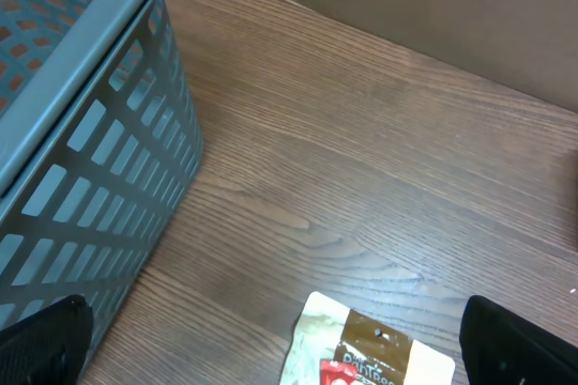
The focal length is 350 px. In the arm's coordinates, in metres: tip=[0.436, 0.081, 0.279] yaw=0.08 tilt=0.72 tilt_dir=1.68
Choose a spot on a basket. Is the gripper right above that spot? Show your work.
Basket: pixel (35, 160)
Going straight down, the gripper lands at: (276, 296)
Gap right in the image: about -0.098 m
Gap up in the image: about 0.057 m
Image right, in the arm's axes = (cos(yaw), sin(yaw)) = (cos(0.08), sin(0.08)) = (0.997, 0.080)
Image up, in the arm's axes = (-sin(yaw), cos(yaw)) = (-0.080, 0.997)
Move = gap right * image right + gap up * image up = -0.098 * (0.997, 0.080) + 0.057 * (-0.080, 0.997) = (-0.102, 0.049) m
Target = tip + move = (0.436, 0.081) + (-0.102, 0.049) = (0.334, 0.130) m
Distance to move = sqrt((-0.102)^2 + 0.049^2) = 0.113 m
Lined up (within 0.02 m)? 0.113 >= 0.02, so no
